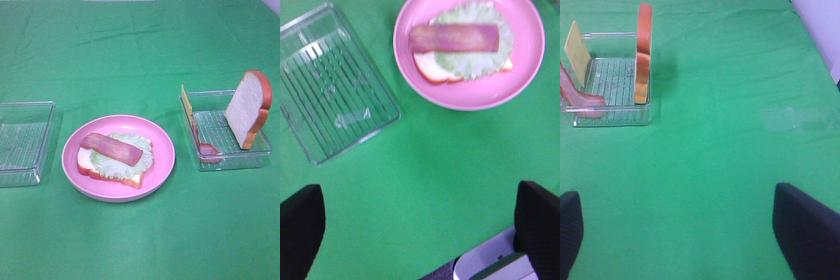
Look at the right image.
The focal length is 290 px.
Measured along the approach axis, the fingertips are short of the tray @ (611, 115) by 32.4 centimeters.
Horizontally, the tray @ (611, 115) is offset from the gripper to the left.
